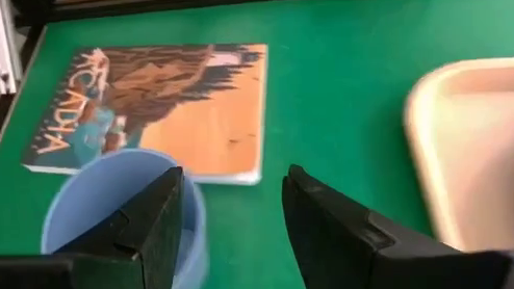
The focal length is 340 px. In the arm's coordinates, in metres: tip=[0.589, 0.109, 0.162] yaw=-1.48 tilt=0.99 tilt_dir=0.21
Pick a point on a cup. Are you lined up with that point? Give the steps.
Cup: pixel (117, 176)
Going straight down, the gripper lands at: (264, 282)
Gap right in the picture ≈ -0.069 m
Gap up in the picture ≈ 0.035 m
Picture right, in the arm's axes = (cos(yaw), sin(yaw)) = (cos(-1.48), sin(-1.48)) = (0.091, -0.996)
Picture up, in the arm's axes = (-sin(yaw), cos(yaw)) = (0.996, 0.091)
Move = gap right × picture right + gap up × picture up = -0.069 × (0.091, -0.996) + 0.035 × (0.996, 0.091) = (0.029, 0.072) m
Target = tip + move = (0.589, 0.109) + (0.029, 0.072) = (0.618, 0.181) m
Length of the move = √(0.029² + 0.072²) = 0.078 m
Lined up (within 0.02 m)? 0.078 ≥ 0.02, so no
